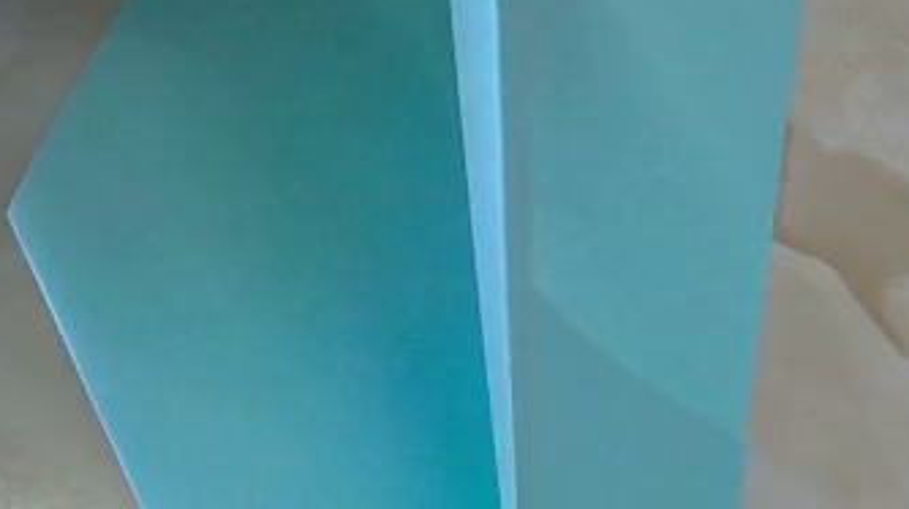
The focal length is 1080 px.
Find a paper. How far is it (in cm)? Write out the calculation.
Position in the image: (398, 230)
Edges: (45, 147), (768, 239)
Span in the image = √((768 − 45)² + (239 − 147)²) = 729 px
Actual span ≈ 10.0 cm
Distance from the camera = focal length × actual span / span in the image = 1080 × 10.0 / 729 = 14.8 cm
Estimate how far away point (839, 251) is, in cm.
15.9
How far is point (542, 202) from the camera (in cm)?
14.9
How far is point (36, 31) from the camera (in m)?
0.15
